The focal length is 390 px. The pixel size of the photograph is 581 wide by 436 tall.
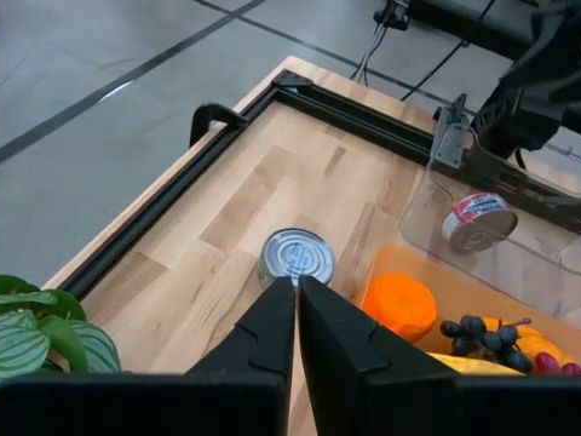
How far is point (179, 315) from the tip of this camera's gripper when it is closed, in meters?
0.311

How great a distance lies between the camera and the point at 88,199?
1.476 m

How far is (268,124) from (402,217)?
10.13 inches

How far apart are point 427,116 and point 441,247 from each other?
32.1 centimetres

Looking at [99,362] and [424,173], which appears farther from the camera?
[424,173]

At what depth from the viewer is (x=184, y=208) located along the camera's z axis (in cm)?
48.0

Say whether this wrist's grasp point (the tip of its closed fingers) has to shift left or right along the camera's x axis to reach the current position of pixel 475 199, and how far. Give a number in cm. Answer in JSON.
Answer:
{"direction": "right", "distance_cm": 23.1}

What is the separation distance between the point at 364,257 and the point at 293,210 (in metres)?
0.111

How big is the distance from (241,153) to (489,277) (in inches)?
14.91

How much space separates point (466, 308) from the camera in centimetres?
45.3

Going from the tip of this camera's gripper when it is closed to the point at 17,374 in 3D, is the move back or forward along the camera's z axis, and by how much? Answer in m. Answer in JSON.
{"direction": "forward", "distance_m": 0.090}

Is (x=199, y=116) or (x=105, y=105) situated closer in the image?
(x=199, y=116)

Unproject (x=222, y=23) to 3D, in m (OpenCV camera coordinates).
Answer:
(-0.492, -1.389, 2.774)

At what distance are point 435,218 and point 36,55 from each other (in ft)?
7.622

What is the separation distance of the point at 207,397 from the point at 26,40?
2736mm

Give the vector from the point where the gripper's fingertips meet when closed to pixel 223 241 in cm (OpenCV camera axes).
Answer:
(-8.2, 0.8, 35.2)

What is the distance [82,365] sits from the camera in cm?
24.5

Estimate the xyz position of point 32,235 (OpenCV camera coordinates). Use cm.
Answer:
(-91.4, 6.2, 131.3)

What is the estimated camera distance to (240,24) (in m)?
2.826

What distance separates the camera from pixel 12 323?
24.0 cm

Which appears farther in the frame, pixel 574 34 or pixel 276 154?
pixel 276 154

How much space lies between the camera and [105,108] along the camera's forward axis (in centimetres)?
186.4

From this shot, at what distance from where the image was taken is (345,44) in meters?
3.017

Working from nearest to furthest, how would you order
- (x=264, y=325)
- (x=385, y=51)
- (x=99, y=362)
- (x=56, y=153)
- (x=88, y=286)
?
(x=264, y=325), (x=99, y=362), (x=88, y=286), (x=56, y=153), (x=385, y=51)

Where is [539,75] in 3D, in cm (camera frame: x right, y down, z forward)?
(24.2, -13.9, 40.1)

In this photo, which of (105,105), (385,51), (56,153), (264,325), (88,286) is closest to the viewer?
(264,325)

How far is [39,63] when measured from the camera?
6.504ft
